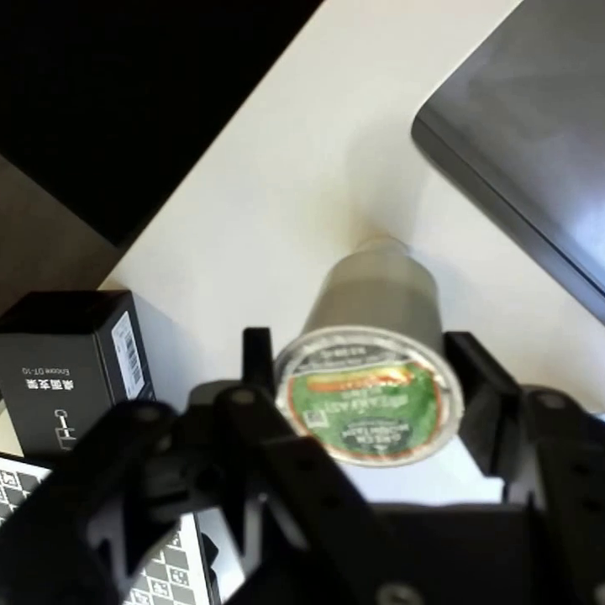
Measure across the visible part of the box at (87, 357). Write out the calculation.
Actual size: about 10.6 cm
Edge pixels: (1, 390), (142, 337)
Apparent size = sqrt((142 - 1)^2 + (390 - 337)^2) = 151 px
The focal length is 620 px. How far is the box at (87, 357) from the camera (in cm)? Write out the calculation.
Depth = focal length * actual size / apparent size = 620 * 10.6 / 151 = 43.5 cm
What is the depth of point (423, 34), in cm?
34.0
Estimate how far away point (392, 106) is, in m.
0.361
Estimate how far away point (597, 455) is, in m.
0.100
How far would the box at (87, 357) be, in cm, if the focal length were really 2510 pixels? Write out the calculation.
Depth = focal length * actual size / apparent size = 2510 * 10.6 / 151 = 176.2 cm
